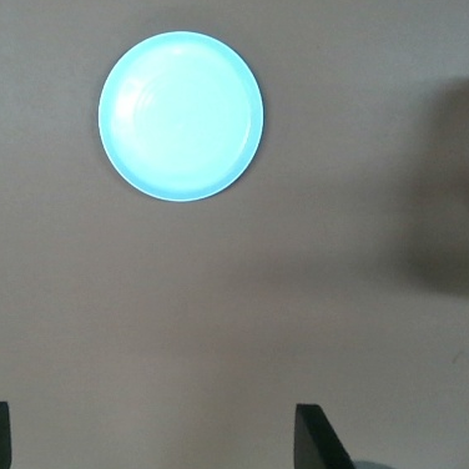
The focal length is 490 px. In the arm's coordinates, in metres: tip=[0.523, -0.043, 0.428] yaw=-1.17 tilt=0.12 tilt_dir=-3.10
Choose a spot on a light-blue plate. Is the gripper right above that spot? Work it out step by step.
Light-blue plate: pixel (180, 109)
Where the gripper would land: (188, 229)
Gap right in the picture ≈ -0.007 m
Gap up in the picture ≈ 0.141 m
Picture right, in the arm's axes = (cos(yaw), sin(yaw)) = (cos(-1.17), sin(-1.17)) = (0.390, -0.921)
Picture up, in the arm's axes = (-sin(yaw), cos(yaw)) = (0.921, 0.390)
Move = gap right × picture right + gap up × picture up = -0.007 × (0.390, -0.921) + 0.141 × (0.921, 0.390) = (0.127, 0.061) m
Target = tip + move = (0.523, -0.043) + (0.127, 0.061) = (0.650, 0.018) m
Distance to move = √(0.127² + 0.061²) = 0.141 m
Lined up (within 0.02 m)? 0.141 ≥ 0.02, so no
